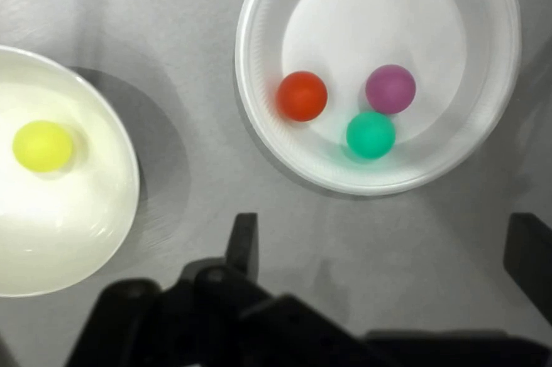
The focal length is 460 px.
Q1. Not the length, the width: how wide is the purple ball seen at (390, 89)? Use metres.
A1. About 0.038 m

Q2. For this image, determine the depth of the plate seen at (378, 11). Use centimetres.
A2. About 36.9 cm

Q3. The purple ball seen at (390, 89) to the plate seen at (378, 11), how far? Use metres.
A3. About 0.069 m

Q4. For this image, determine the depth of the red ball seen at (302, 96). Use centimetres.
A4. About 35.3 cm

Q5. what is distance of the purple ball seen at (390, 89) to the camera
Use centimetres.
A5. About 35.0 cm

